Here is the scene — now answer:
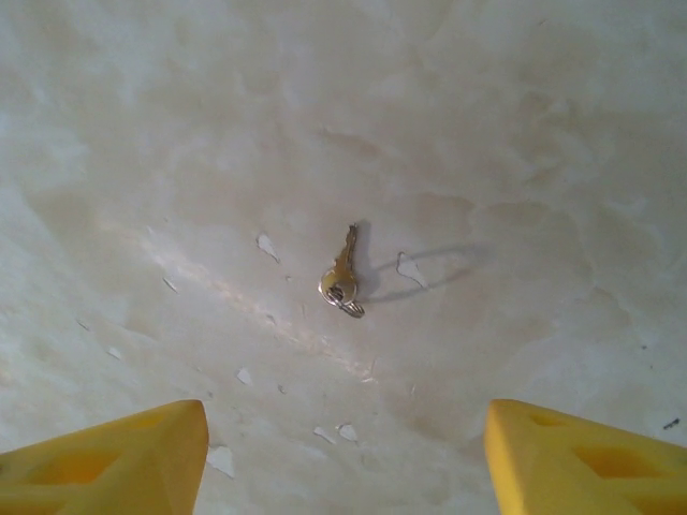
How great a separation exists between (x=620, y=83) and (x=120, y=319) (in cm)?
19.5

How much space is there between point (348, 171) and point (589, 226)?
0.273ft

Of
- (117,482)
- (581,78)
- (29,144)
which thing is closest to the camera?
(117,482)

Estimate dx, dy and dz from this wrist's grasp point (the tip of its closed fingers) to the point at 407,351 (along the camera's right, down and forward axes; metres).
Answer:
(0.023, -0.002, 0.065)

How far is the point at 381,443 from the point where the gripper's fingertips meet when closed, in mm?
85

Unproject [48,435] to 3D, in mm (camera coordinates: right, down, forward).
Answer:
(-131, 77, 185)

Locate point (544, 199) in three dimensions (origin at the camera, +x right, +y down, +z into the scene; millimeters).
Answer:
(67, -21, 140)

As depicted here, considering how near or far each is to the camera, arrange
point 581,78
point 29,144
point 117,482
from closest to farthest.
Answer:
point 117,482 → point 581,78 → point 29,144

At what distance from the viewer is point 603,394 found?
0.154m

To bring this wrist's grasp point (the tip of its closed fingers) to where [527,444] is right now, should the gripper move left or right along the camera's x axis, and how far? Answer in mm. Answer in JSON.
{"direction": "right", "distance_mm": 32}

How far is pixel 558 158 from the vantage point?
136 millimetres

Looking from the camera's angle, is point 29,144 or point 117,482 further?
point 29,144

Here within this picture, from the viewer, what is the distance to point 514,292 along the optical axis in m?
0.148

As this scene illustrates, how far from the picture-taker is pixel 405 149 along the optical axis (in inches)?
5.54

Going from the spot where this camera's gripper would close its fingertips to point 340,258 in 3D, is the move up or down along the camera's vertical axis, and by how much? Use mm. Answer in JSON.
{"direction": "up", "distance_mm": 37}

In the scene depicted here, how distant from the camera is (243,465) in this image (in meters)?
0.178

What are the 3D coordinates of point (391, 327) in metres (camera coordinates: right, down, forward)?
(0.018, 0.024, 0.156)

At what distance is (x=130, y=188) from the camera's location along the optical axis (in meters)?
0.154

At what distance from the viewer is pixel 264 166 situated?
14.7 centimetres

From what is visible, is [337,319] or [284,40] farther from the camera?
[337,319]

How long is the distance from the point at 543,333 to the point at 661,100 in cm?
8.3

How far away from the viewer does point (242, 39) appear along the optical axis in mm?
138

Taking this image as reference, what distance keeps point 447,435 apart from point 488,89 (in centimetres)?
12.7

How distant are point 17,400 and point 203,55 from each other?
0.167 m

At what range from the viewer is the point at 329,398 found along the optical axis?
166 mm

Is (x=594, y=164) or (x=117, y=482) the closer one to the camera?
(x=117, y=482)

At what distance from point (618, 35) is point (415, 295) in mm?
102
